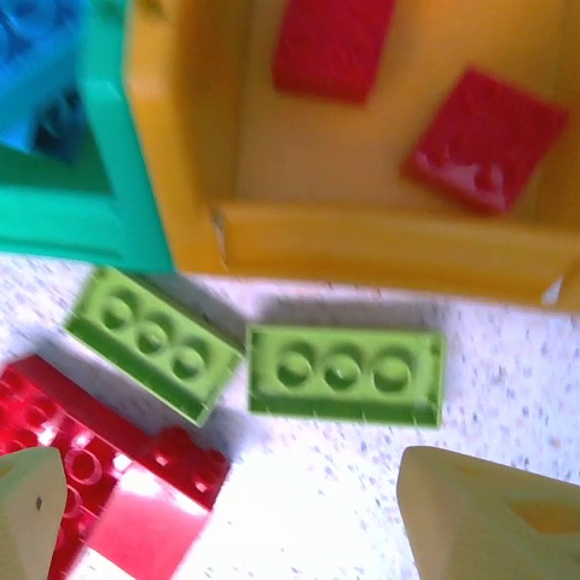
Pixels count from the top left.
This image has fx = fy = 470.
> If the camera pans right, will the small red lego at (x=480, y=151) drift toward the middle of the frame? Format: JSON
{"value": "yes"}
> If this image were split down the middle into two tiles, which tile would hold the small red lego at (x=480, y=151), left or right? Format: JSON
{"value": "right"}
